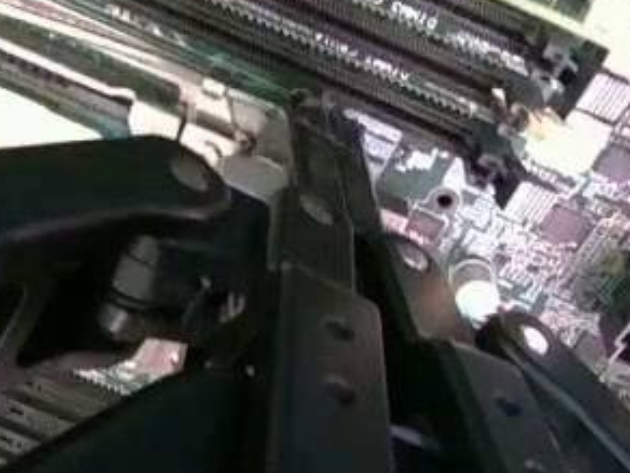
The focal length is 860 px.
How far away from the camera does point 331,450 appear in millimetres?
78

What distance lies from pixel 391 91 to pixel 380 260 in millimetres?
37

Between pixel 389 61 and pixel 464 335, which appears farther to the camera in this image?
pixel 389 61

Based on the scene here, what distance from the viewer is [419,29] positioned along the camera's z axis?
145 millimetres

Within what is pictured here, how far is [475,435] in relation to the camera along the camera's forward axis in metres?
0.091

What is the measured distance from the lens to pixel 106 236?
10.1cm

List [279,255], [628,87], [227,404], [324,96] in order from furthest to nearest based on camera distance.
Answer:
1. [324,96]
2. [628,87]
3. [279,255]
4. [227,404]

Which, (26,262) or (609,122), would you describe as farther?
(609,122)

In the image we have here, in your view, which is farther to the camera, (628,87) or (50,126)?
(50,126)

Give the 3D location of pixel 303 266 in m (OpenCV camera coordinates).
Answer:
(-0.002, 0.004, 0.107)

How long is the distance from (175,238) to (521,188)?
5.8cm

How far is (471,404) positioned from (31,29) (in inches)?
4.02

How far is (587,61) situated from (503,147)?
0.067 feet

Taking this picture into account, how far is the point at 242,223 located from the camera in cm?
12.0

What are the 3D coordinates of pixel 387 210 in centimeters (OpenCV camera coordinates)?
(1.3, -0.5, 15.7)

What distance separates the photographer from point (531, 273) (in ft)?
0.552

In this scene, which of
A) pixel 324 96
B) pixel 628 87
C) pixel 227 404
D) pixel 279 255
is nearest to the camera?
pixel 227 404

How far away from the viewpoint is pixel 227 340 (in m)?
0.104

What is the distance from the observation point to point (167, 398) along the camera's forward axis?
83 millimetres

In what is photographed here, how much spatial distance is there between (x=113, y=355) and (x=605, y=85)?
3.17 inches

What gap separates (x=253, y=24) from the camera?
0.146 m

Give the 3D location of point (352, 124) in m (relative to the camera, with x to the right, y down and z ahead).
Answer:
(0.007, -0.020, 0.153)
